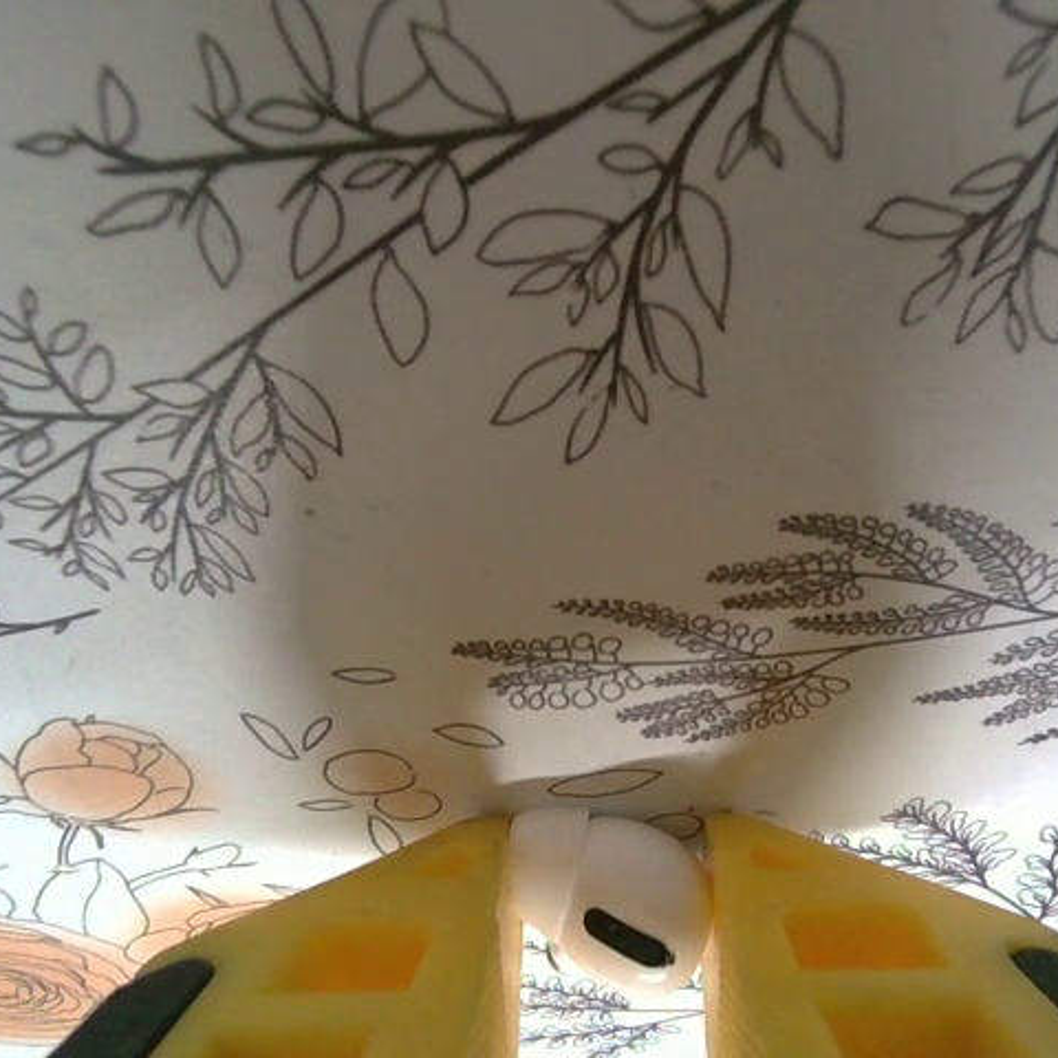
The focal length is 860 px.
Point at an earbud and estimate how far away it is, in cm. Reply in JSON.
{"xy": [613, 891], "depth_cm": 8.3}
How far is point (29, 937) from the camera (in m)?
0.106
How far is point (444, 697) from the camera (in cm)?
7.7
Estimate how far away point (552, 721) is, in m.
0.079
